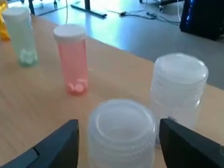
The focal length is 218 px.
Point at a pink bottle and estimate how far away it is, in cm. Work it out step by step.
Position in the image: (71, 59)
Endpoints: (68, 24), (73, 95)
Size in pixels = √((73 - 68)² + (95 - 24)²) = 71 px
Physical size ≈ 6.5 cm
Depth = focal length · physical size / size in pixels = 218 · 6.5 / 71 = 20.0 cm
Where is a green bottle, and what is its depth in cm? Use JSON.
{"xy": [19, 36], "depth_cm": 22.6}
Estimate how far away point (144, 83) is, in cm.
22.1
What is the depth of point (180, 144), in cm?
8.4
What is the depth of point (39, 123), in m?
0.180
